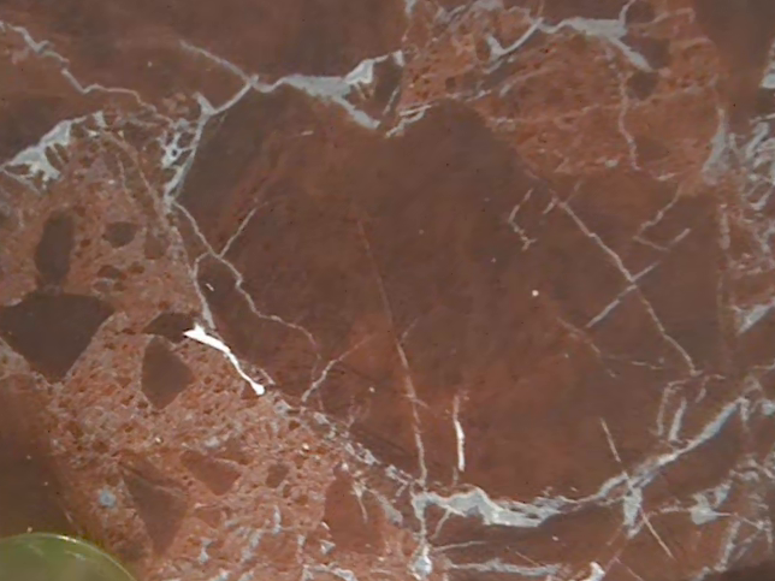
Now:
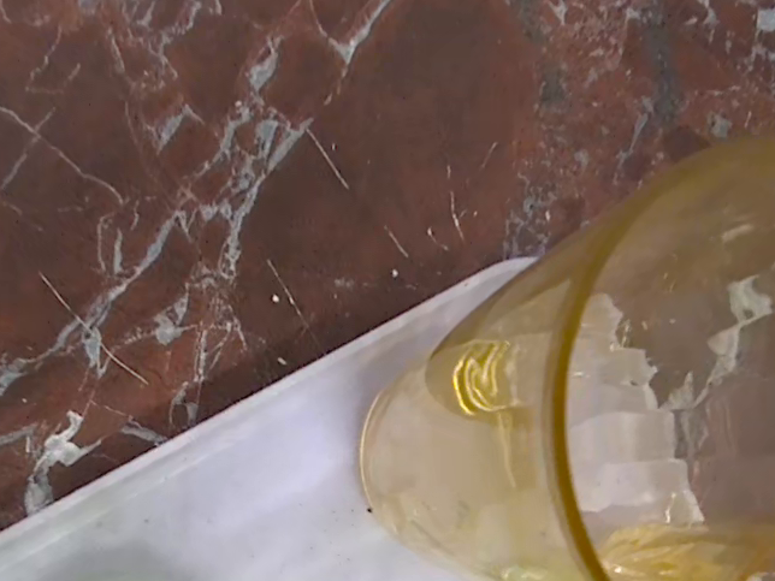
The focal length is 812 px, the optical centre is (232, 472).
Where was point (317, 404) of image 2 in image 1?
out of view
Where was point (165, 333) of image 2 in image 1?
[700, 513]
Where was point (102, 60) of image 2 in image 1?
[710, 231]
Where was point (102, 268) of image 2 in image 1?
[659, 432]
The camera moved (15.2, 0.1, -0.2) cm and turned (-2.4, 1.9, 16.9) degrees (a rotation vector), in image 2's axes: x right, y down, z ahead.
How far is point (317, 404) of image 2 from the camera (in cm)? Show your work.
Match in image 1: out of view, so can't triangulate
Depth ≈ 25.5 cm
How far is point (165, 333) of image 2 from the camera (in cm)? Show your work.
Match in image 1: (700, 513)
Lens distortion: small, but non-square pixels can throw off triangulation
Depth ≈ 25.3 cm
